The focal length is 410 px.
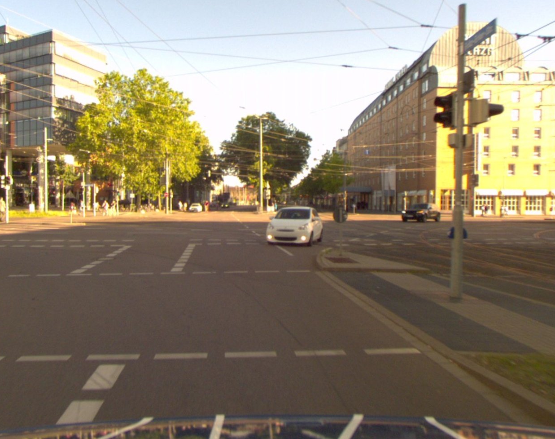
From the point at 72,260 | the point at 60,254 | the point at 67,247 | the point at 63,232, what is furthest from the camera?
the point at 63,232

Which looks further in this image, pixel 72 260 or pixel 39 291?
pixel 72 260

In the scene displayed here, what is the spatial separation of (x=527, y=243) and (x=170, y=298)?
51.7 ft

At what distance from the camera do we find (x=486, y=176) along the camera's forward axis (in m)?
66.8

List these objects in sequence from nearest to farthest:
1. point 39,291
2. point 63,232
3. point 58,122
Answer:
point 39,291 → point 63,232 → point 58,122

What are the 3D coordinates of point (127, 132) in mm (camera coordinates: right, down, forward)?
(-20323, -11553, 51799)

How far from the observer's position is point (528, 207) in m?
68.4

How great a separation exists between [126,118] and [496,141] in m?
54.6

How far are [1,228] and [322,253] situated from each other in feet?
64.6

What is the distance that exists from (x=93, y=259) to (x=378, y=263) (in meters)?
8.15

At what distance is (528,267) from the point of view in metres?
11.6

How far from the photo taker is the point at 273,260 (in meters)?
11.3

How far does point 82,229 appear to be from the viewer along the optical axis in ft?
72.2

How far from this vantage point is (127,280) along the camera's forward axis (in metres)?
8.58

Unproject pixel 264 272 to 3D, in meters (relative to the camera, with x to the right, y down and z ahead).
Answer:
(-0.40, 1.22, 9.60)

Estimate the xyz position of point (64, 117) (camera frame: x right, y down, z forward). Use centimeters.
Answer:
(-3233, -1526, 5710)

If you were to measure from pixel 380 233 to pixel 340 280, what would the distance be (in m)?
13.9

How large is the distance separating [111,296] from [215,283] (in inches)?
83.0

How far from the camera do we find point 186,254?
42.2 ft

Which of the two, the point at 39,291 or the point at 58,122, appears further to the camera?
the point at 58,122

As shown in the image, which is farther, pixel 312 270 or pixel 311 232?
pixel 311 232

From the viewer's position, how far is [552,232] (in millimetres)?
24620

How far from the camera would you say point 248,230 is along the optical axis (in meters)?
22.9
